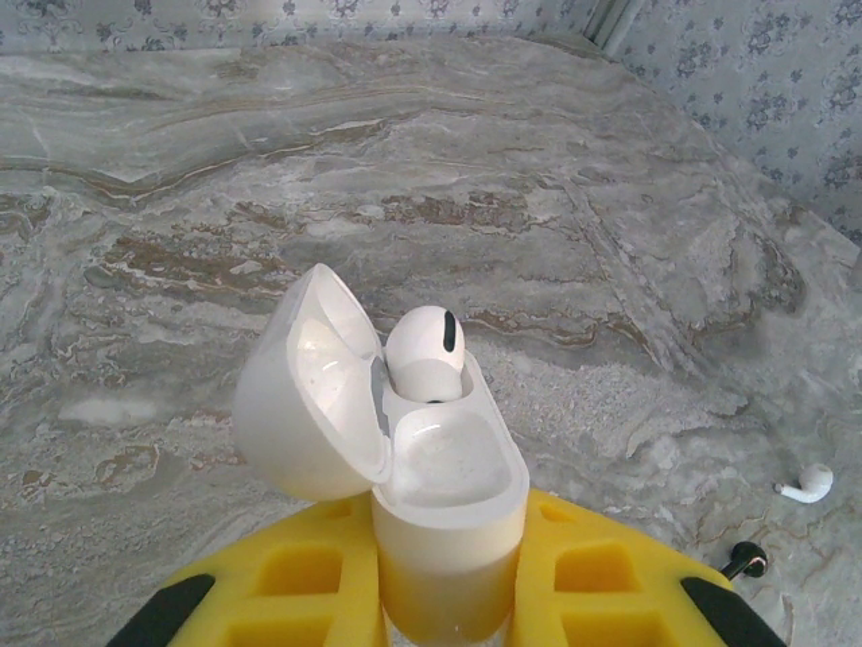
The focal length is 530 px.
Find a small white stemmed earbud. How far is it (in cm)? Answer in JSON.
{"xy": [426, 343], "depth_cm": 9.2}
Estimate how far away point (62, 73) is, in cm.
32.2
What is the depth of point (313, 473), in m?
0.062
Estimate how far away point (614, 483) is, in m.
0.270
